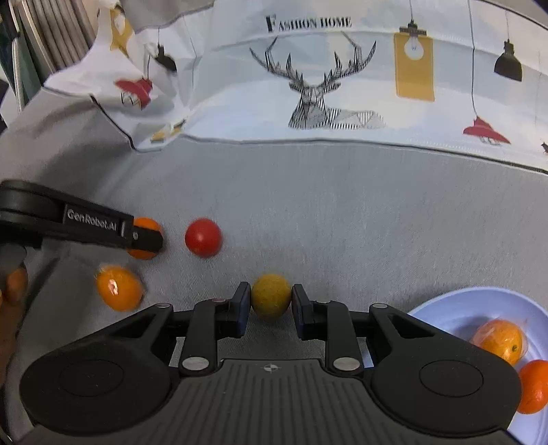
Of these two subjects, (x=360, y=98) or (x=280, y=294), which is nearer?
(x=280, y=294)

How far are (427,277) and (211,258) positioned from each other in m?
0.171

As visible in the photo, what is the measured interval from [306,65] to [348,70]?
6.6cm

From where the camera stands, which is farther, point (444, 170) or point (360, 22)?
point (360, 22)

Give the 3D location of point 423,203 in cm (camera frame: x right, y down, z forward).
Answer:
(13.3, -2.3, 19.7)

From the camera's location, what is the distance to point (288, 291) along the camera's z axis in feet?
0.452

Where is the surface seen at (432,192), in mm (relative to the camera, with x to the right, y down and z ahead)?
(147, -35, 201)

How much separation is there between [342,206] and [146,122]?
337mm

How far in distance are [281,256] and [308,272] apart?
1.02 inches

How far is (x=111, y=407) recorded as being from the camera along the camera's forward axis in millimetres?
34

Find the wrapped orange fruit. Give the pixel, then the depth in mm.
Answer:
(119, 288), 168 mm

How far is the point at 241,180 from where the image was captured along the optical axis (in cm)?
25.8

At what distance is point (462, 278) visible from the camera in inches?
5.90

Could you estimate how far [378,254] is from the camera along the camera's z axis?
180 mm

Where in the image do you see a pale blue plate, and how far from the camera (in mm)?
[456, 308], 125 mm

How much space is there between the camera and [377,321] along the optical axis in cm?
7.9

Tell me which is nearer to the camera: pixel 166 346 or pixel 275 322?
pixel 166 346

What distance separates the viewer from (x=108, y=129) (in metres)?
0.288

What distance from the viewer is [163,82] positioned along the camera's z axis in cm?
35.4

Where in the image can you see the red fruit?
[203, 237]

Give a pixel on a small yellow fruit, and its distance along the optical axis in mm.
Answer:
(271, 300), 132 mm
